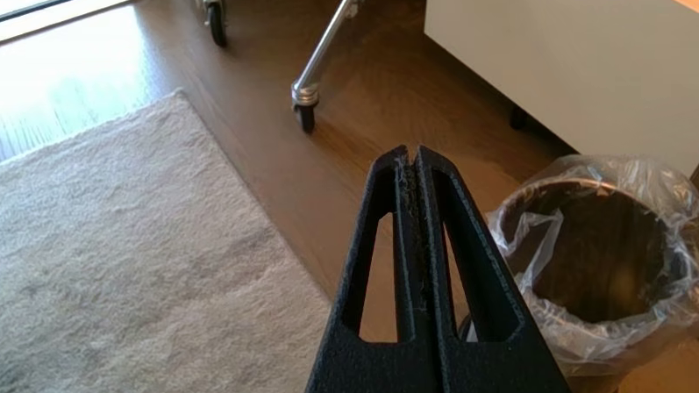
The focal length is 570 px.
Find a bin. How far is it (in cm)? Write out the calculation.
Location: (604, 258)
Endpoints: (564, 157), (666, 351)
Size in the image = √((666 - 564)² + (351 - 157)²) = 219 px
Actual size ≈ 24.0 cm
Depth = focal length × actual size / size in the image = 570 × 24.0 / 219 = 62.5 cm
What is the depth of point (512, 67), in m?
1.00
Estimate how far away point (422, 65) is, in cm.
129.8
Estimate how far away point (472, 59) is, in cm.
108.1
